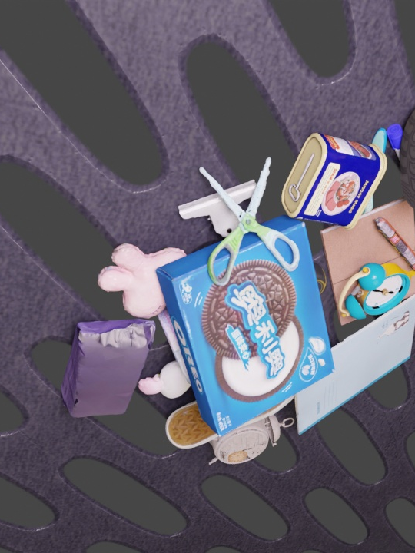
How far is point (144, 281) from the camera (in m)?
0.861
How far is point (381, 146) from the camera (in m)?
0.929
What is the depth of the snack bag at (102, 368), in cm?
94.4
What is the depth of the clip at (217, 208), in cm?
87.8
